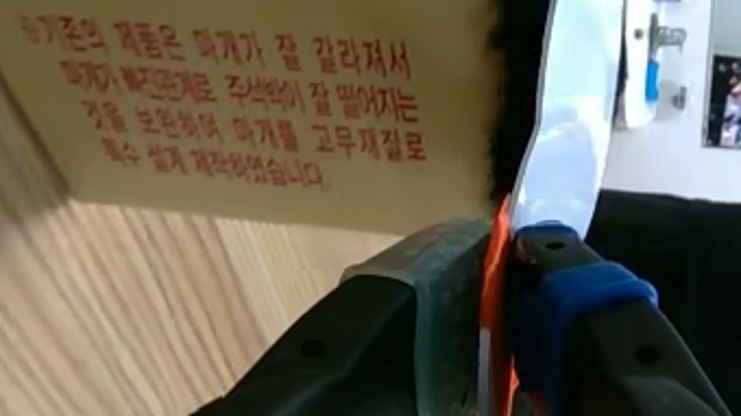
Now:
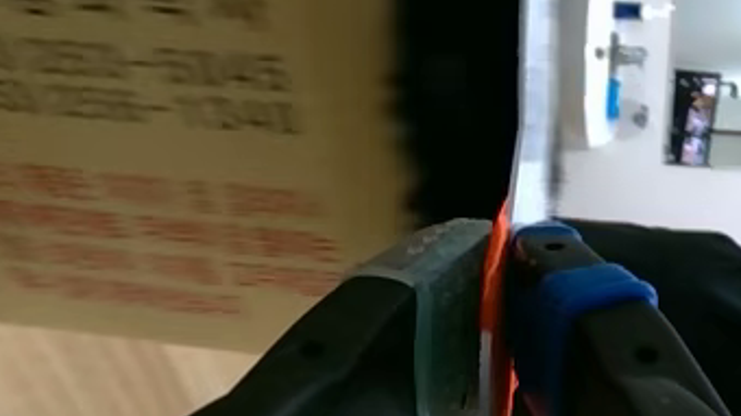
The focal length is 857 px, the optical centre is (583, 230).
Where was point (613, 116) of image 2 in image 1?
[652, 98]
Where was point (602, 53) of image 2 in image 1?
[641, 34]
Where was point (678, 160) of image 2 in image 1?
[716, 143]
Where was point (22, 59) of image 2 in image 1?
out of view
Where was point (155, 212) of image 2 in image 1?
[243, 71]
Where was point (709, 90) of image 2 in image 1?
out of view
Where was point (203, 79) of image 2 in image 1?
out of view
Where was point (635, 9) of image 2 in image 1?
out of view
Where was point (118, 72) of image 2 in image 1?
out of view
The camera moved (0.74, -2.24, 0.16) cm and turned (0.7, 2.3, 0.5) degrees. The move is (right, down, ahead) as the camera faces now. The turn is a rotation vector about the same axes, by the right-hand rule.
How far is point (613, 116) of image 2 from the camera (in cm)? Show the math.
Same point in image 1: (652, 98)
Lens distortion: small
Corrected for the turn = (652, 98) rotated by (-0.7, -2.3, -0.5) degrees = (616, 109)
Shift in y = 109 - 116 = -7 px, too small to triangulate
Depth ≈ 256.1 cm
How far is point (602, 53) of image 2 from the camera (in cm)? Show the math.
Same point in image 1: (641, 34)
Lens distortion: small
Corrected for the turn = (641, 34) rotated by (-0.7, -2.3, -0.5) degrees = (605, 45)
Shift in y = 45 - 53 = -8 px, too small to triangulate
Depth ≈ 239.0 cm
